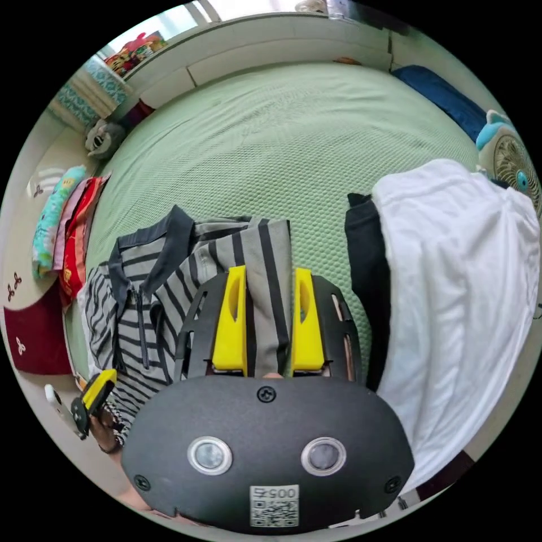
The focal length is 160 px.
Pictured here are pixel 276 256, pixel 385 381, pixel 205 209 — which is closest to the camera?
pixel 385 381

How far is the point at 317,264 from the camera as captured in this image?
18.4 centimetres

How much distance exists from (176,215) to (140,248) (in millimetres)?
121

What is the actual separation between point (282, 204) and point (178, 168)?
277mm

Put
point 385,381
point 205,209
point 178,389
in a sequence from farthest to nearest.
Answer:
point 205,209 → point 385,381 → point 178,389

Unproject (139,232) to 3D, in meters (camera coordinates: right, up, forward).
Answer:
(-0.279, 0.091, 0.255)

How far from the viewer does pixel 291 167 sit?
0.685 feet

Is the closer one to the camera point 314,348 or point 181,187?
point 314,348

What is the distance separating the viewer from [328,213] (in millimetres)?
189

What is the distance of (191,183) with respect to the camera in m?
0.250

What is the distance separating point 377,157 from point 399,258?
0.249 meters

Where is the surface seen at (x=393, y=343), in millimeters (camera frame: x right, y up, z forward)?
(64, -35, 64)

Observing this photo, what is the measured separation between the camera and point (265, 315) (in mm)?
179

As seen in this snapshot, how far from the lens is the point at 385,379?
0.218 feet

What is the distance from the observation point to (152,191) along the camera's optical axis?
27.6 cm

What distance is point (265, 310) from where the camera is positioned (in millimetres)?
180

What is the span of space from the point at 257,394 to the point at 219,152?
1.210 ft

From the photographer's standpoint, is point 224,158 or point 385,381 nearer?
point 385,381

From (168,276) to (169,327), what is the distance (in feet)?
0.263

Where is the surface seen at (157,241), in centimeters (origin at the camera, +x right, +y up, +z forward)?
(-21.2, 6.5, 24.3)

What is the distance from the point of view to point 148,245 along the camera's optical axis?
0.248 metres

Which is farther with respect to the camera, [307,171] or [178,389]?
[307,171]

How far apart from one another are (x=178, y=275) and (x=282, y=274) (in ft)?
0.513
